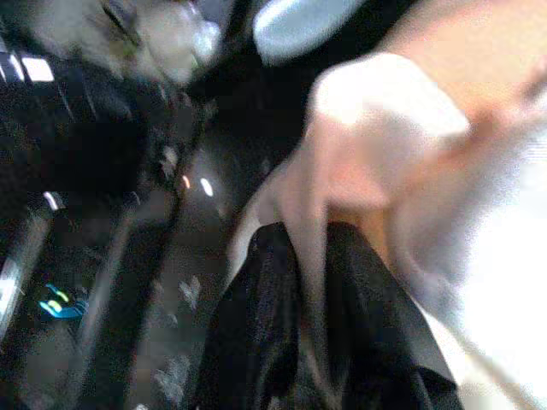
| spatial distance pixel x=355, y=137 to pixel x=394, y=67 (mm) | 25 |
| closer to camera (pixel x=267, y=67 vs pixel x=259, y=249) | pixel x=259, y=249 |
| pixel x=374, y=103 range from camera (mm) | 84 |
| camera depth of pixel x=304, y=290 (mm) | 73 |
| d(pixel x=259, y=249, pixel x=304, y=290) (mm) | 13 |
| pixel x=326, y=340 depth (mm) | 69 |
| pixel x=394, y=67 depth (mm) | 91 |
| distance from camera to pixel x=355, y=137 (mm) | 83 |
